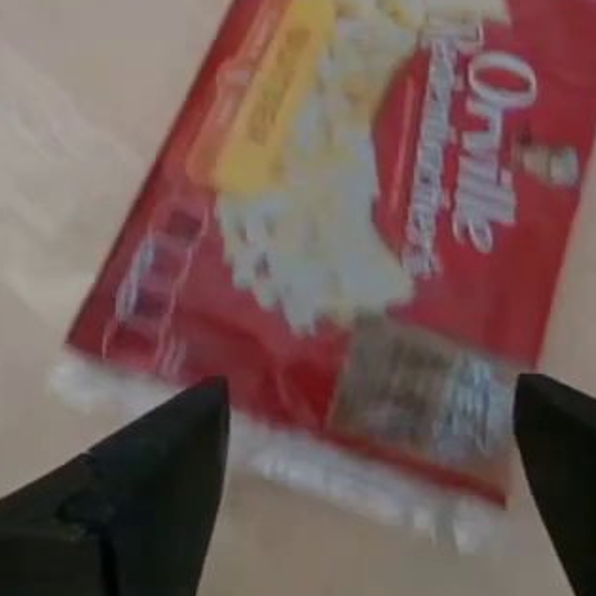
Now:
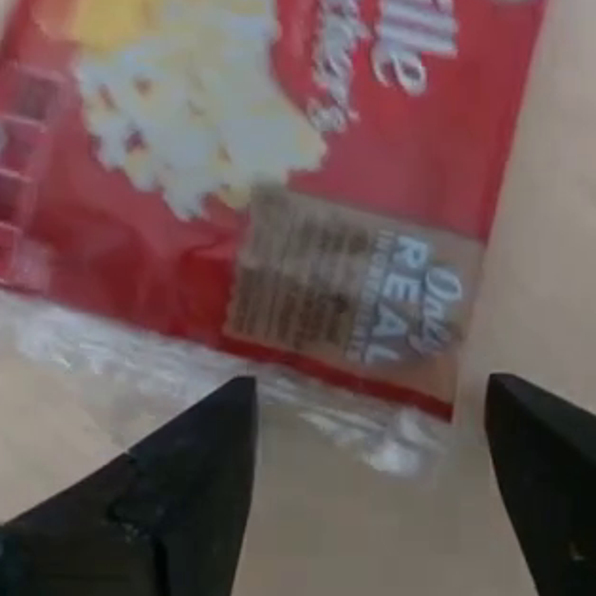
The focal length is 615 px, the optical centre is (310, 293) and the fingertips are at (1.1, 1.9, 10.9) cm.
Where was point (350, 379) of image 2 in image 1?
[424, 469]
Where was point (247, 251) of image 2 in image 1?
[348, 362]
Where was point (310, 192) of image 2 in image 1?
[400, 320]
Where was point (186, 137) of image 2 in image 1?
[303, 269]
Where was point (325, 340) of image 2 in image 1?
[406, 436]
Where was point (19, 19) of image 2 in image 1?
[172, 165]
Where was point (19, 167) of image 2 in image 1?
[166, 281]
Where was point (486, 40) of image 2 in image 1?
[539, 214]
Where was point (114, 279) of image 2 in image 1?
[237, 376]
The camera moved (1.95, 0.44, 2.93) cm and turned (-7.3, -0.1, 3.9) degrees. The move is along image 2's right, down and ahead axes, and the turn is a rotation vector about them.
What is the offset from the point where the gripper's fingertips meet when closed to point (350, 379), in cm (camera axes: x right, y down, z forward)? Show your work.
In image 1: (424, 469)
Lens distortion: small
With the camera's turn undone = (424, 469) rotated by (7.3, 0.1, -3.9) degrees = (431, 379)
Disparity in x = 431 − 350 = 81 px
Pixels from centre = 431 − 310 = 121 px
Depth = (focal length × move right − pixels from centre × move ahead) ÷ disparity = (615 × 1.95 − 121 × 2.93) ÷ 81 = (1199.25 − 354.53) ÷ 81 = 844.72 ÷ 81 = 10.4 cm
Right of the camera = (x − centre x) × depth ÷ focal length = (350 − 310) × 10.4 ÷ 615 = 0.7 cm
Down from the camera = (y − centre y) × depth ÷ focal length = (379 − 293) × 10.4 ÷ 615 = 1.5 cm
From the fingertips = (right, down, depth) − fingertips = (0.7, 1.5, 10.4) − (1.1, 1.9, 10.9) = (-0.4, -0.4, -0.5) cm
Is that point where the fingertips would close? yes
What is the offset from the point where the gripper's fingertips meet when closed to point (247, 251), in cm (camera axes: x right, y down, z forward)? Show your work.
In image 1: (348, 362)
Lens distortion: small
With the camera's turn undone = (348, 362) rotated by (7.3, 0.1, -3.9) degrees = (351, 281)
Disparity in x = 351 − 247 = 104 px
Pixels from centre = 351 − 310 = 41 px
Depth = (focal length × move right − pixels from centre × move ahead) ÷ disparity = (615 × 1.95 − 41 × 2.93) ÷ 104 = (1199.25 − 120.13) ÷ 104 = 1079.12 ÷ 104 = 10.4 cm
Right of the camera = (x − centre x) × depth ÷ focal length = (247 − 310) × 10.4 ÷ 615 = -1.1 cm
Down from the camera = (y − centre y) × depth ÷ focal length = (251 − 293) × 10.4 ÷ 615 = -0.7 cm
From the fingertips = (right, down, depth) − fingertips = (-1.1, -0.7, 10.4) − (1.1, 1.9, 10.9) = (-2.2, -2.6, -0.5) cm
Is that point where the fingertips would close? no
